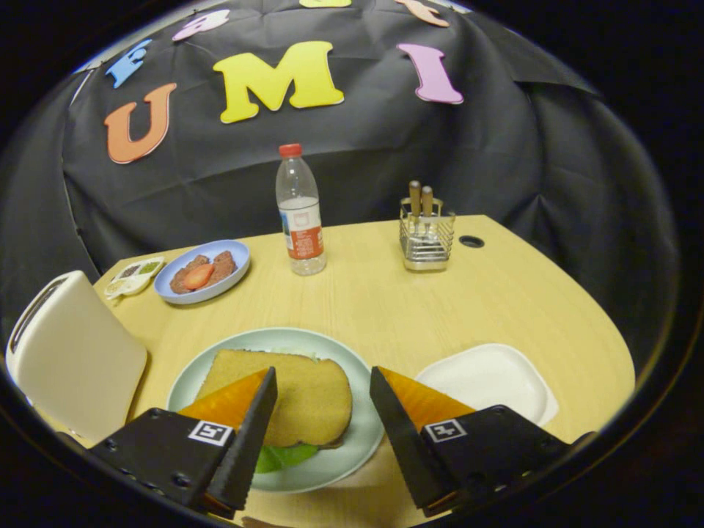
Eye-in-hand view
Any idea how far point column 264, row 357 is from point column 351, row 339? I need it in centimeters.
10.9 cm.

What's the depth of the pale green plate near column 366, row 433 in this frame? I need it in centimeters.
13.7 cm.

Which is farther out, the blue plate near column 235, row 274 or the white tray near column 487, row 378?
The blue plate.

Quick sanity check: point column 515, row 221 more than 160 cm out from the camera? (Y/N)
N.

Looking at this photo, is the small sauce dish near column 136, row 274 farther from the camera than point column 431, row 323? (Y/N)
Y.

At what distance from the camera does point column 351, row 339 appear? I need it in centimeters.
25.7 cm.

